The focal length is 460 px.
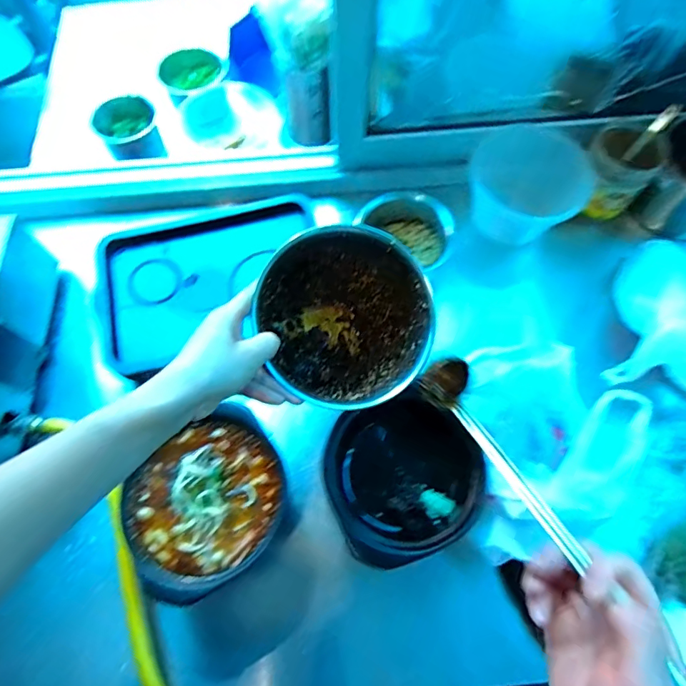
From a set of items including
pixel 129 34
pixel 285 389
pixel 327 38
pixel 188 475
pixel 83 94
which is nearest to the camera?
pixel 285 389

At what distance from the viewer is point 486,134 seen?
673mm

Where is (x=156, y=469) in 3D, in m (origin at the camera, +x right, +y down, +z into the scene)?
(-0.211, 0.142, 0.515)

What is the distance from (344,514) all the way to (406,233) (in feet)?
1.316

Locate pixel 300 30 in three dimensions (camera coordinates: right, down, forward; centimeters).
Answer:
(-6.1, -44.9, 65.6)

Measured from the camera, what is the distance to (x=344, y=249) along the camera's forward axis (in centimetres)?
45.2

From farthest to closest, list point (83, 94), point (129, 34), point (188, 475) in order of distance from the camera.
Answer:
point (129, 34)
point (83, 94)
point (188, 475)

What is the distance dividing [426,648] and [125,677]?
13.36 inches

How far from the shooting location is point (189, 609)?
0.543 metres

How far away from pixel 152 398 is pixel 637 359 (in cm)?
50.6

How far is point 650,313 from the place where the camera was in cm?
52.0

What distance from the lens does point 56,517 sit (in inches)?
11.37

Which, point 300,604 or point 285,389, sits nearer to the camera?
point 285,389

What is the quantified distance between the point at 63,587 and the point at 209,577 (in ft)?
0.688

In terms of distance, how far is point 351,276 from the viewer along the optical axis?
469 millimetres

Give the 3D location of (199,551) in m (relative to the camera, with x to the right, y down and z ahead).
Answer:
(-0.151, 0.219, 0.479)

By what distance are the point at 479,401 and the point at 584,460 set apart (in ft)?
0.402

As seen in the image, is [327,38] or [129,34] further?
[129,34]

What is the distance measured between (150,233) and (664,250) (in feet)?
2.334

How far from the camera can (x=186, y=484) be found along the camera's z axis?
49.9 centimetres

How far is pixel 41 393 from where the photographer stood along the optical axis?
2.035ft

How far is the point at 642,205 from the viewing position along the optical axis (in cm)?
70.3

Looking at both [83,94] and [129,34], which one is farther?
[129,34]
